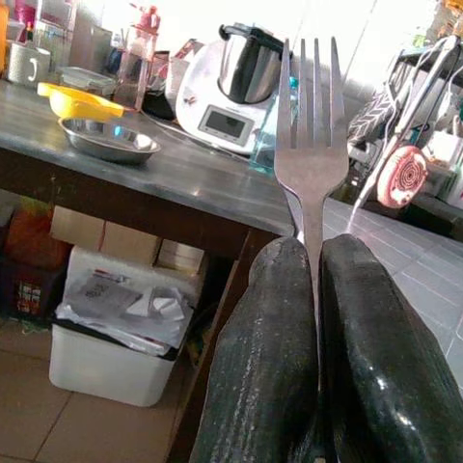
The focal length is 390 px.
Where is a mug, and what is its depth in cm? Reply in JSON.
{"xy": [28, 62], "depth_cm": 85.8}
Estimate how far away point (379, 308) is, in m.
0.064
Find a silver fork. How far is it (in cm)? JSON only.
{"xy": [309, 169], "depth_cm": 12.2}
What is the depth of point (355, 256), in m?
0.081
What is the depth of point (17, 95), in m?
0.798
